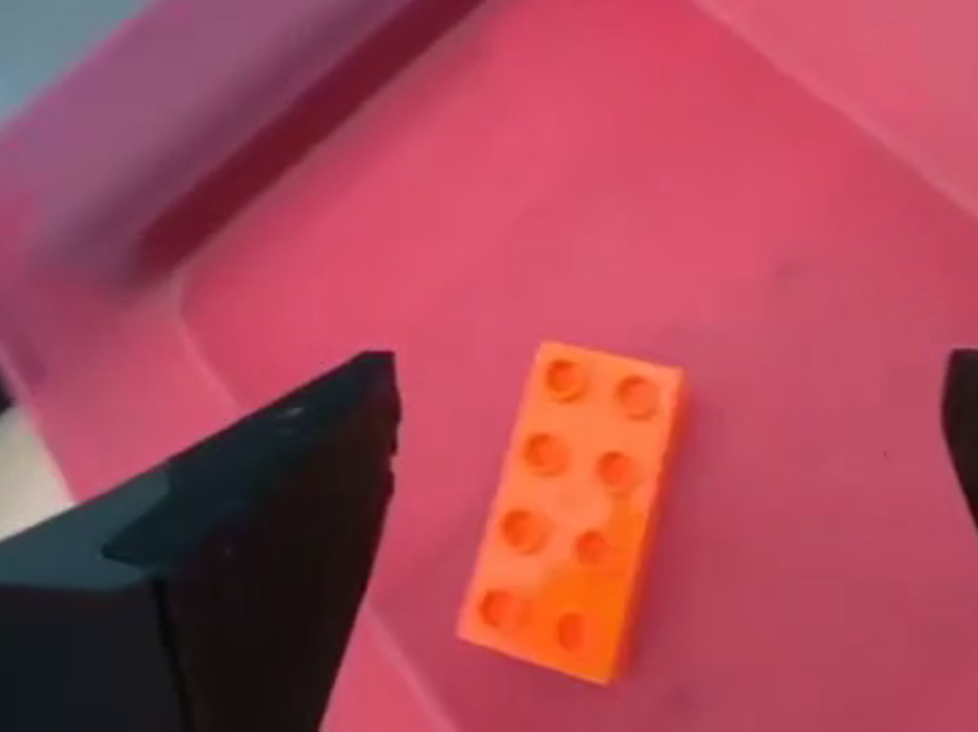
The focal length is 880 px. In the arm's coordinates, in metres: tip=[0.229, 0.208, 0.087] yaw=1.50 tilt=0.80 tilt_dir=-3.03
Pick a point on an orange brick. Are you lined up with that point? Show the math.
Orange brick: at (571, 506)
Where the gripper would land if lowered straight down: (715, 520)
Error right in the picture ≈ -0.028 m
Error up in the picture ≈ 0.000 m
Picture right, in the arm's axes = (cos(yaw), sin(yaw)) = (cos(1.50), sin(1.50)) = (0.071, 0.997)
Picture up, in the arm's axes = (-sin(yaw), cos(yaw)) = (-0.997, 0.071)
Move = error right × picture right + error up × picture up = -0.028 × (0.071, 0.997) + 0.000 × (-0.997, 0.071) = (-0.002, -0.028) m
Goal = tip + move = (0.229, 0.208) + (-0.002, -0.028) = (0.227, 0.180) m
Distance to move = √((-0.002)² + (-0.028)²) = 0.028 m
Lined up (within 0.02 m)? 0.028 ≥ 0.02, so no
